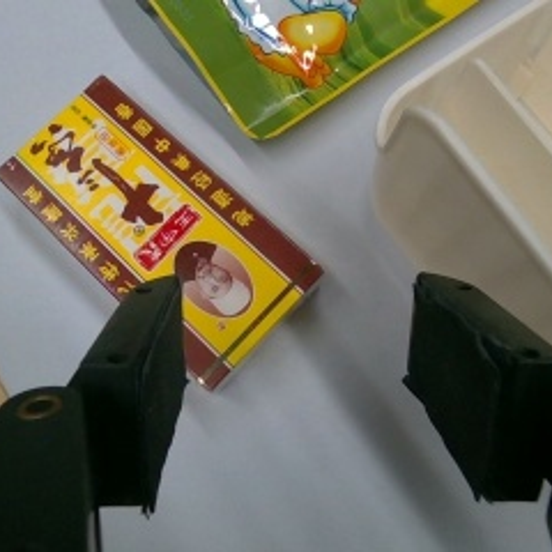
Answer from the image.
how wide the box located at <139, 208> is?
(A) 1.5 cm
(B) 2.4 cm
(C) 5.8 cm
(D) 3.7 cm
C
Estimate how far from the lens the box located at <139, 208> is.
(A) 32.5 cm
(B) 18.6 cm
B
